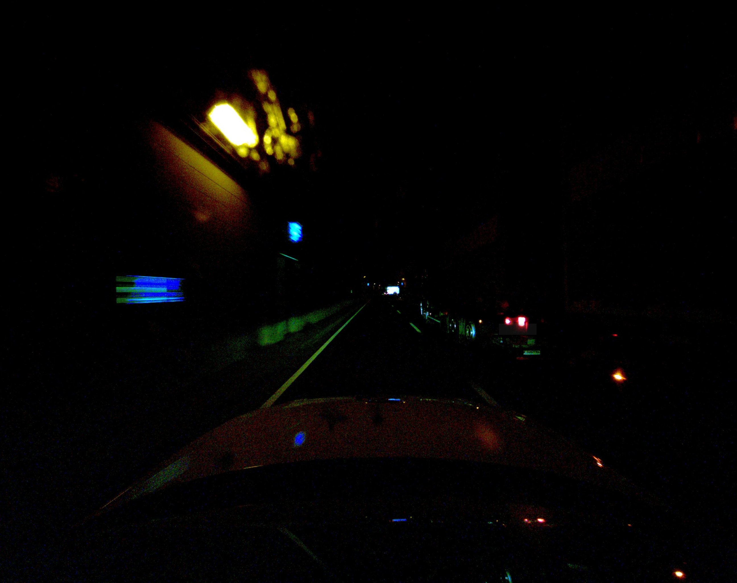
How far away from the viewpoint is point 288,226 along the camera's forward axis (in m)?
8.53

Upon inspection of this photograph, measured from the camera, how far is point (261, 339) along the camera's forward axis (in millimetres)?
6406

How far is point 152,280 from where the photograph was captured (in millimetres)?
3349

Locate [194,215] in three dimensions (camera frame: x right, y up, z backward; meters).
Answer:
(-2.69, 1.10, -4.15)

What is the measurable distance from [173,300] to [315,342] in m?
4.83

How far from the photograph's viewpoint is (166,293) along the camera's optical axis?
3580 millimetres

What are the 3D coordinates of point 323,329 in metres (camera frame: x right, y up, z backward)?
(-1.83, -1.41, -10.06)

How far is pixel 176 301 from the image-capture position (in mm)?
3744

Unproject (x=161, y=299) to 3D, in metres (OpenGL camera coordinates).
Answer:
(-2.69, -0.12, -3.49)

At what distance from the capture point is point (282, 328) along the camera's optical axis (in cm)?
785

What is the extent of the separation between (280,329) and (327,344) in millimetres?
1374

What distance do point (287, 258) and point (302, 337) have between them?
2.43 m

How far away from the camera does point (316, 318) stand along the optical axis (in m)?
12.2

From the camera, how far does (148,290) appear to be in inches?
130

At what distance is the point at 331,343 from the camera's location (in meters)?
8.22
